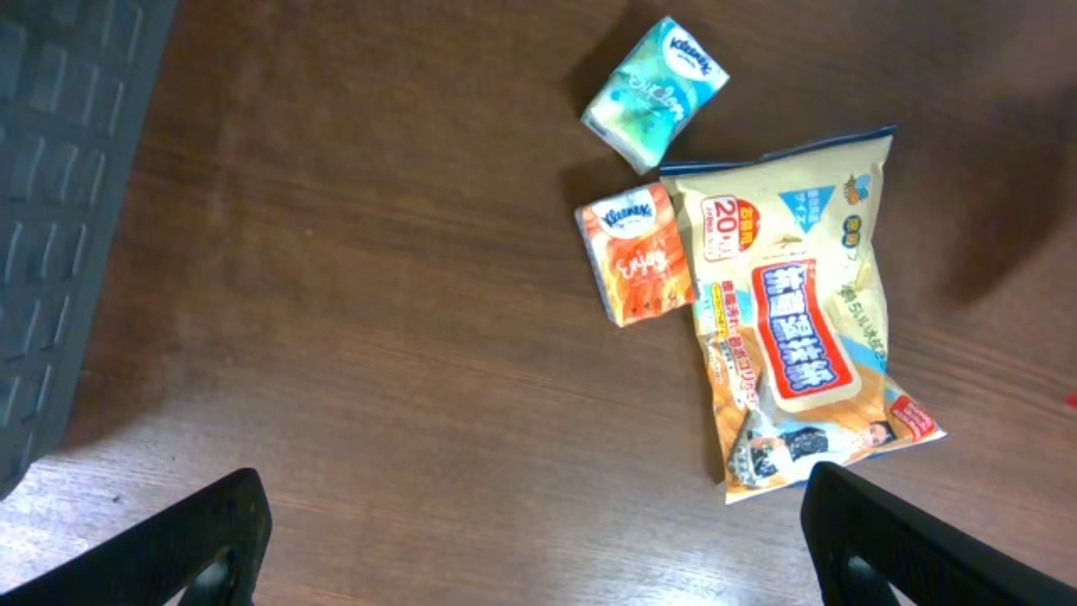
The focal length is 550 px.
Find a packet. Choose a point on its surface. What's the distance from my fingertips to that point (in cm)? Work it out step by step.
Where the fingertips would meet: at (535, 497), depth ≈ 9.5 cm
Packet: at (667, 78), depth ≈ 31.5 cm
Ahead = object depth - fingertip depth = 31.5 - 9.5 = 22.0 cm
Right of the fingertips ≈ 7.4 cm
Down from the fingertips ≈ -16.5 cm
Distance = √(ahead² + right² + down²) = √(22.0² + 7.4² + (-16.5)²) = 28.5 cm
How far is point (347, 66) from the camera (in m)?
0.322
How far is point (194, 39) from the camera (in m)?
0.311
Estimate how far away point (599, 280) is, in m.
0.330
